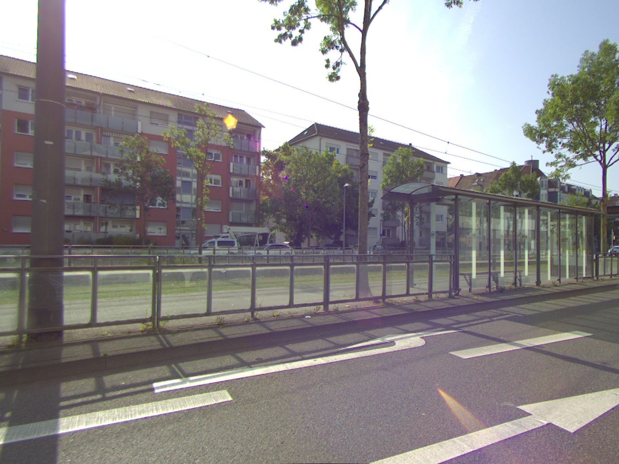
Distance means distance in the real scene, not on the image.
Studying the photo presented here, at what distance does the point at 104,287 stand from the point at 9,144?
97.0 feet

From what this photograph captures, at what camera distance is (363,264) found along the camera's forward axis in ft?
27.1

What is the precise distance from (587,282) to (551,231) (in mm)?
3407

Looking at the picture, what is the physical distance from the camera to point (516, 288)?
386 inches

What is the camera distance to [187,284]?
476 inches

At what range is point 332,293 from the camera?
27.2 feet

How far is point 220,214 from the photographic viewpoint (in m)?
42.4

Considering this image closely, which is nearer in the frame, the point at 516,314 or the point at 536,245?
the point at 516,314

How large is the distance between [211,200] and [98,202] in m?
10.6

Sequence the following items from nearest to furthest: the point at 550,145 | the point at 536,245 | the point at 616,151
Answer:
the point at 536,245
the point at 616,151
the point at 550,145

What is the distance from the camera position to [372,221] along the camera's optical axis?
2169 inches

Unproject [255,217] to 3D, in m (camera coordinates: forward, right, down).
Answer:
(43.42, -6.01, -1.60)

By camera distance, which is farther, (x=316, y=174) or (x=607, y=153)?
(x=316, y=174)

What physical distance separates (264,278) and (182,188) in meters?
32.2

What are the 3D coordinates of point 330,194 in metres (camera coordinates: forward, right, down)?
(33.26, 1.83, -3.14)

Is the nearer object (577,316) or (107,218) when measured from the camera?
(577,316)

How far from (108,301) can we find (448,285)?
7082 millimetres

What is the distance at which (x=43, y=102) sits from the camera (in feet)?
15.3

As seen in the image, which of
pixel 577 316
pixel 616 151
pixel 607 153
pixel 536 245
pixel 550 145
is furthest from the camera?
pixel 550 145

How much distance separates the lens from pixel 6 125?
32578 millimetres

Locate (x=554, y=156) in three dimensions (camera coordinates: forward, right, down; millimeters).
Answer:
(18312, 12148, -3621)

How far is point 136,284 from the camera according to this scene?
1216cm

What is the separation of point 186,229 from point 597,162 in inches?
1394
